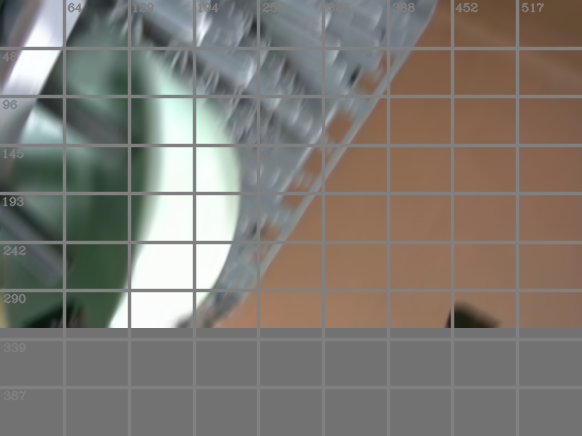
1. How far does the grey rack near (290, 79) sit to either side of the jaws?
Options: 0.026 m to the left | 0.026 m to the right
0.026 m to the right
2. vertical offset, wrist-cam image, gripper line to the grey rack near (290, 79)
0.007 m up
